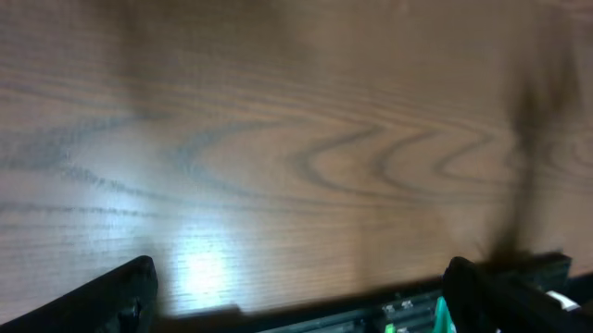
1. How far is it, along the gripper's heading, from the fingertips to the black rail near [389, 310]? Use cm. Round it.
Approx. 18 cm.
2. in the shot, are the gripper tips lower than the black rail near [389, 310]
No.
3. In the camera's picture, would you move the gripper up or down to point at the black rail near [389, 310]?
Down, in the image.
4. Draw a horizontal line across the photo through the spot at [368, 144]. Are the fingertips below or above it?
The fingertips appear below the spot at [368, 144] in the photo.
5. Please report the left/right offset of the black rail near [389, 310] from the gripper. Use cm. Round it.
11 cm to the right to line up with the black rail near [389, 310].
